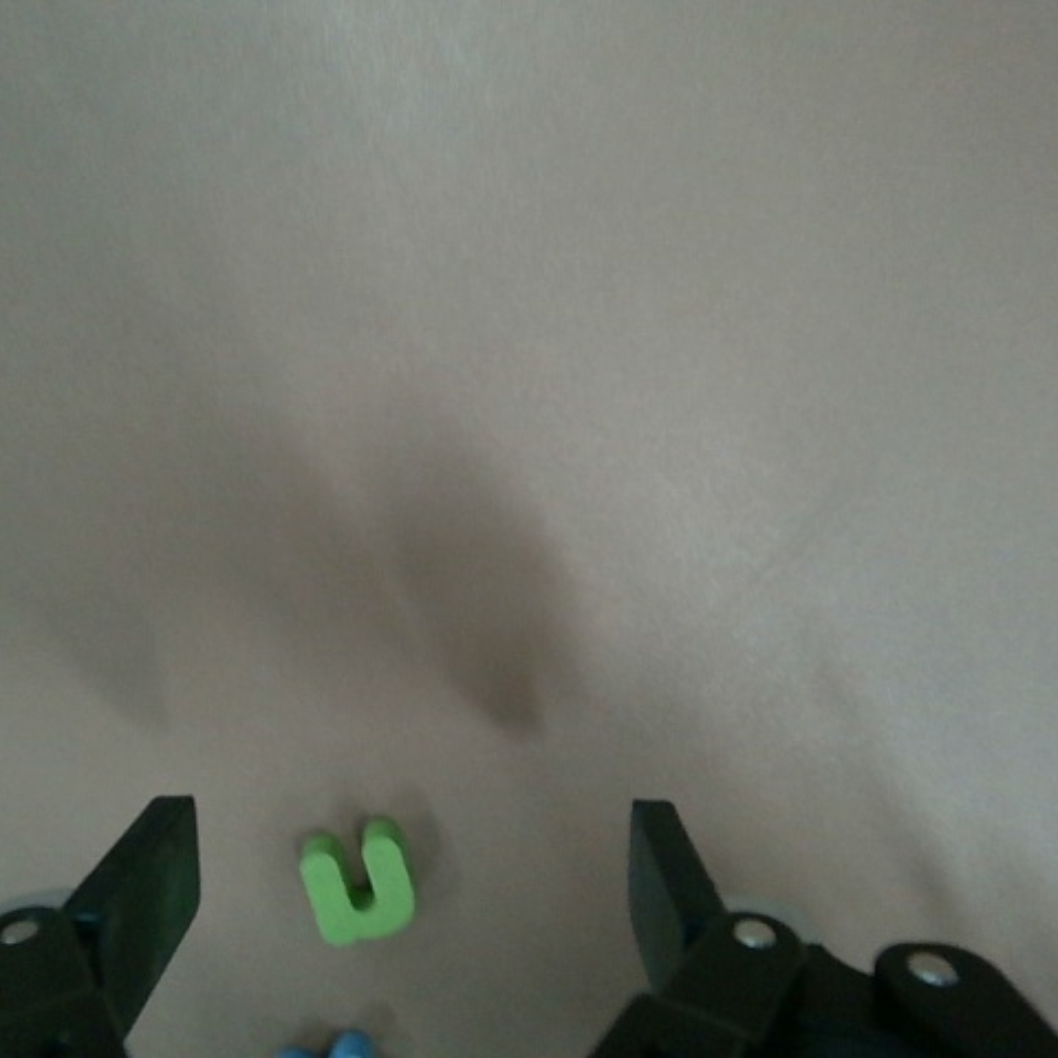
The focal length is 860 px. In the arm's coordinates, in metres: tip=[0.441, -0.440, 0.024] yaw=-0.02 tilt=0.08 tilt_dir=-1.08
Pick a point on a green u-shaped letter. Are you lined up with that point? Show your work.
Green u-shaped letter: pixel (360, 882)
Going straight down, the gripper lands at: (414, 788)
Offset right in the image ~ -0.014 m
Offset up in the image ~ -0.023 m
Image right, in the arm's axes = (cos(yaw), sin(yaw)) = (cos(-0.02), sin(-0.02)) = (1.000, -0.020)
Image up, in the arm's axes = (-sin(yaw), cos(yaw)) = (0.020, 1.000)
Move = offset right * image right + offset up * image up = -0.014 * (1.000, -0.020) + (-0.023) * (0.020, 1.000) = (-0.014, -0.023) m
Target = tip + move = (0.441, -0.440) + (-0.014, -0.023) = (0.427, -0.463) m
Distance to move = sqrt((-0.014)**2 + (-0.023)**2) = 0.027 m
Lined up (within 0.02 m)? 0.027 >= 0.02, so no
